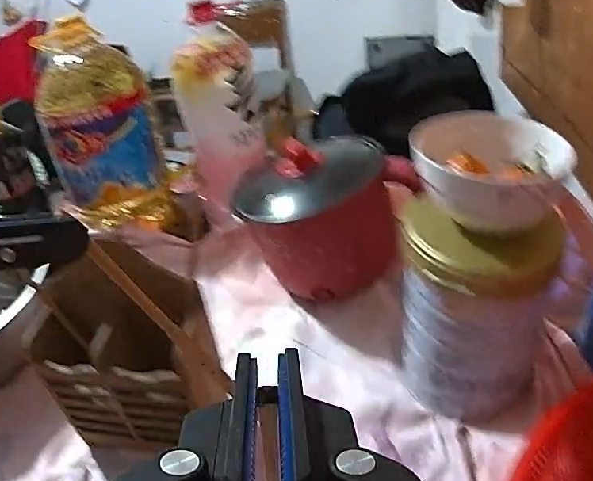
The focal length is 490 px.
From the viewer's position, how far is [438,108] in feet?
2.709

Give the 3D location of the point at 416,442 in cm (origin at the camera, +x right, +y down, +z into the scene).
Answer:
(10.5, 17.3, 38.6)

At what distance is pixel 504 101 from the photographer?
1.127 m

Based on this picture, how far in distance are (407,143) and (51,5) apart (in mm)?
2593

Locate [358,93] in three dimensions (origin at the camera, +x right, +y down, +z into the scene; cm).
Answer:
(11.1, -25.9, 82.9)

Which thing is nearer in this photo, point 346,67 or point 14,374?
point 14,374

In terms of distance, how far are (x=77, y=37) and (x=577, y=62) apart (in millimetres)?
758

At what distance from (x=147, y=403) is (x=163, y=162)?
1.432 ft

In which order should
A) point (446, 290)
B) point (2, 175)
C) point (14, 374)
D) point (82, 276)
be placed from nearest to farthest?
point (446, 290), point (82, 276), point (14, 374), point (2, 175)

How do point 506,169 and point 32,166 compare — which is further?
point 32,166

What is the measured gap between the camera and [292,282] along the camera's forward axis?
52.4 centimetres

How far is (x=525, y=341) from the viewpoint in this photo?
1.137ft

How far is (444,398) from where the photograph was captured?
39.2cm

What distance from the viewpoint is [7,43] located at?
2398 mm

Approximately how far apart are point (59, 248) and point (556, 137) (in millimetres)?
330

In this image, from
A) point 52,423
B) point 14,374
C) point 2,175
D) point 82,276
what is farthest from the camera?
point 2,175

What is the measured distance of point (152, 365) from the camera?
0.388 metres

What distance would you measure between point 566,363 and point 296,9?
2370 millimetres

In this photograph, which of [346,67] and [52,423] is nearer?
[52,423]

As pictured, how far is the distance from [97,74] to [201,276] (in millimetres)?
307

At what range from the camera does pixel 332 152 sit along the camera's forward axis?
20.18 inches

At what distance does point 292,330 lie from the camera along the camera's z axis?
0.516 m

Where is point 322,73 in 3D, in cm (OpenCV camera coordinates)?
(14.7, -91.3, 255.9)
